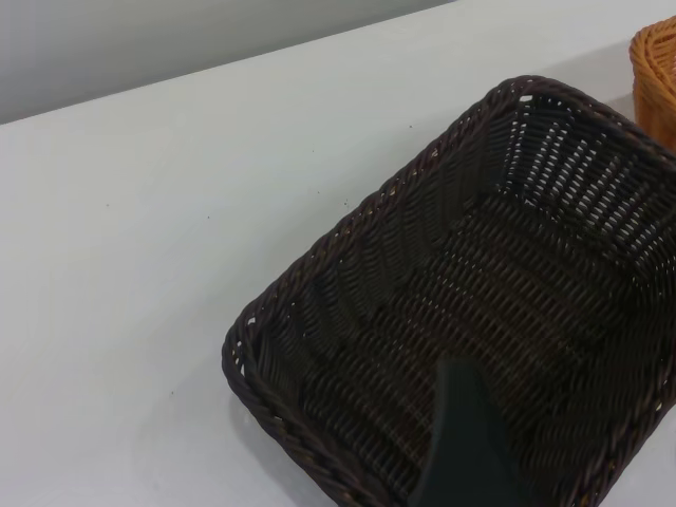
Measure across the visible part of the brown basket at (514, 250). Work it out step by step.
Real size ≈ 20.7 cm
Opposite edges: (376, 192), (627, 464)
Apparent size = √((627 − 376)² + (464 − 192)²) = 370 px
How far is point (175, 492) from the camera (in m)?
0.41
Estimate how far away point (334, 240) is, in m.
0.39
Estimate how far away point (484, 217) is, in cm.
50.2
